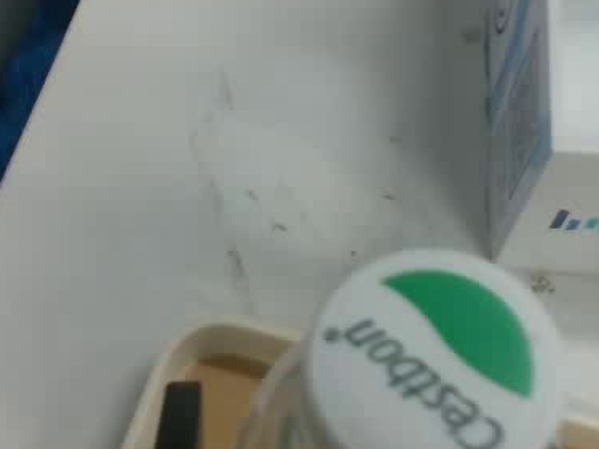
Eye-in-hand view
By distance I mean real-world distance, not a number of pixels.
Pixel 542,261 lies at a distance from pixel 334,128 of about 8.8 centimetres.
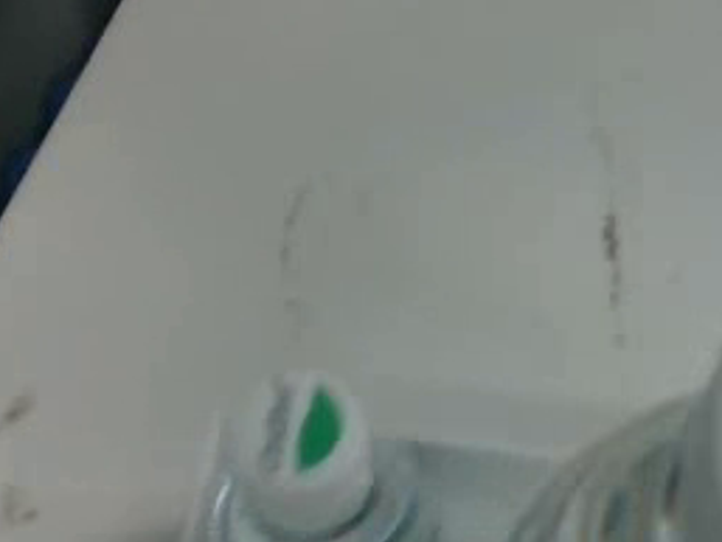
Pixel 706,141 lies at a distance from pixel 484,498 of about 19.0 centimetres.
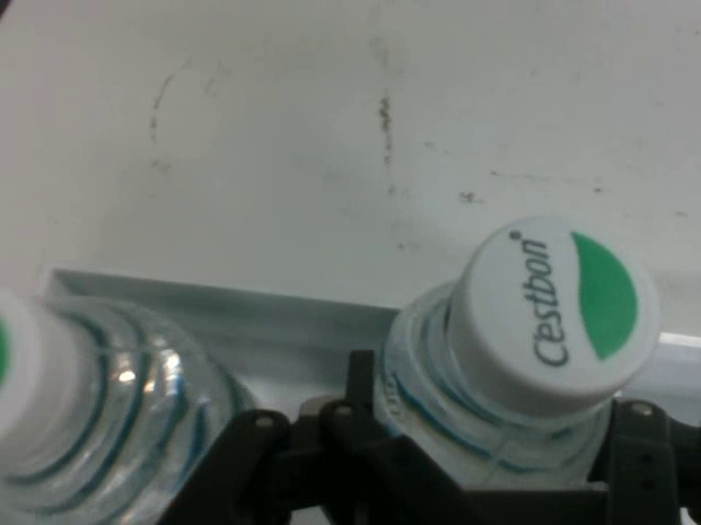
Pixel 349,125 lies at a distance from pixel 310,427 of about 23.3 centimetres.
